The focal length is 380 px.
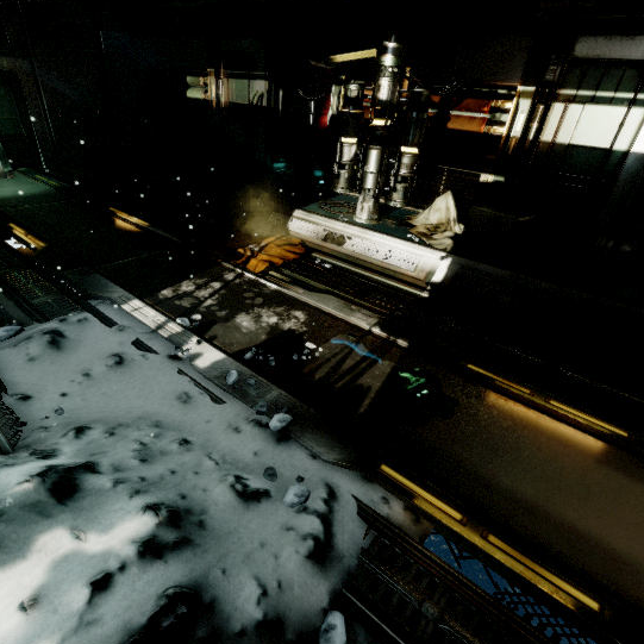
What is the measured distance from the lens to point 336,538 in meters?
2.17

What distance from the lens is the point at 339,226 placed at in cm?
650

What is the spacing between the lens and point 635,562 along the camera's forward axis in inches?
92.4

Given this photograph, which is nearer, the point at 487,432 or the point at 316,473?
the point at 316,473

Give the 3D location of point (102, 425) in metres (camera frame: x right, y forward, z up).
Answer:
(-1.57, 2.60, -0.74)

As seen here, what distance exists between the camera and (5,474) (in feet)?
5.59

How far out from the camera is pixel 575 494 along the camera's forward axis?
2737 millimetres

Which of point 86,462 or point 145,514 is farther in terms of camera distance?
point 86,462

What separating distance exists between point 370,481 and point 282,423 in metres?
0.77

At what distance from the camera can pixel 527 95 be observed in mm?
5968

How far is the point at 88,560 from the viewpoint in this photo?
5.04 ft

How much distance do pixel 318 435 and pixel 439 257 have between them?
3.67m

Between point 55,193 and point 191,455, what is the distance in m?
8.43

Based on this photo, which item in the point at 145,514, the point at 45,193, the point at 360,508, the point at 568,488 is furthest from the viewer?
the point at 45,193

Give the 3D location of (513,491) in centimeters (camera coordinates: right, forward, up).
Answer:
(135, 271, -120)

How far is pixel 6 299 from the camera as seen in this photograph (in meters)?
4.26

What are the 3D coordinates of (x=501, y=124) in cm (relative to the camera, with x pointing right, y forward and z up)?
(282, 639, 310)

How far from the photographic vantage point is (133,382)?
126 inches

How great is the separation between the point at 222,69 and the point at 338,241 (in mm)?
4907

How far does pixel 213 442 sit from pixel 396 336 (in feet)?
7.86

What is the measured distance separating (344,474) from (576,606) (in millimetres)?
1436

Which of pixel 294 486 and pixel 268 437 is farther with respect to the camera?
pixel 268 437

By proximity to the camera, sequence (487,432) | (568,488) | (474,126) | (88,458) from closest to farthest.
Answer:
(88,458) < (568,488) < (487,432) < (474,126)
